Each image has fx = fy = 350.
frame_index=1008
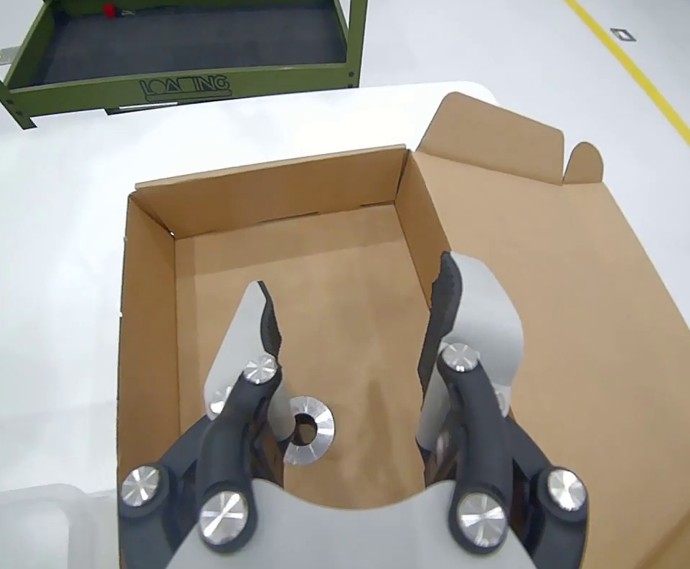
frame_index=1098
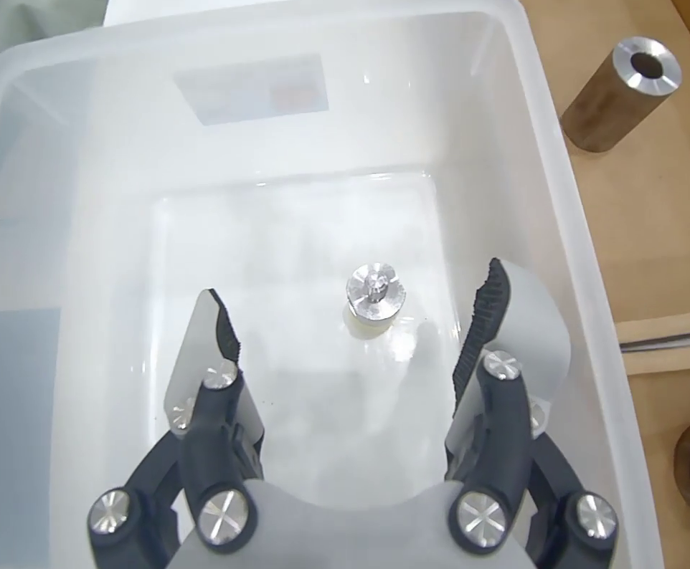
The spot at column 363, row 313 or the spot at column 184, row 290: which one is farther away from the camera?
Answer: the spot at column 184, row 290
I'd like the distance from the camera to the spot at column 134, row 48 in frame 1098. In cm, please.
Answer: approximately 12.3 centimeters
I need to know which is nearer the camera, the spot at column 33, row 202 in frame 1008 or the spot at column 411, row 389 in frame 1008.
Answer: the spot at column 411, row 389 in frame 1008
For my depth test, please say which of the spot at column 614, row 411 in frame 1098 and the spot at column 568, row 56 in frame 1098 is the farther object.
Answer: the spot at column 568, row 56 in frame 1098
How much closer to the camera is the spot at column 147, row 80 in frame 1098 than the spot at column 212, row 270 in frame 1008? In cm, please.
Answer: 16.3 centimeters
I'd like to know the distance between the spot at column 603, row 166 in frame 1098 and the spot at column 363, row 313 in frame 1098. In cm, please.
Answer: approximately 18.1 centimeters
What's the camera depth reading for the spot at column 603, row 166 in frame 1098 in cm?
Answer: approximately 19.4 centimeters
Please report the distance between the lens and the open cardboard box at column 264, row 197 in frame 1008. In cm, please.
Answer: approximately 28.9 centimeters
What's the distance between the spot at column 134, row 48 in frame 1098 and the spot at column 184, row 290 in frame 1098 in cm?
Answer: approximately 11.7 centimeters
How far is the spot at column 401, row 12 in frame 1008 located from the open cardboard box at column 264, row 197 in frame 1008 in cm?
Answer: approximately 172.0 centimeters
